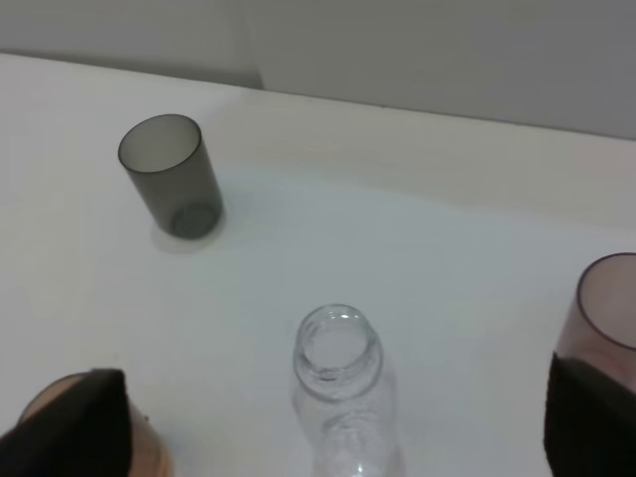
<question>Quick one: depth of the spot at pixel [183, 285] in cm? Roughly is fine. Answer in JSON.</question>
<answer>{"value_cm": 51}</answer>
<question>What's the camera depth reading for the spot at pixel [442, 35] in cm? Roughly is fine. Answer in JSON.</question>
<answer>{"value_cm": 55}</answer>
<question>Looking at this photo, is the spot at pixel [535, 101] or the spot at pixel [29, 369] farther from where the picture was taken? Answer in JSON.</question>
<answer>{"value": "spot at pixel [535, 101]"}</answer>
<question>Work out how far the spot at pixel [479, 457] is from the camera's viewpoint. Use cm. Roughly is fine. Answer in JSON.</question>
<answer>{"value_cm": 41}</answer>
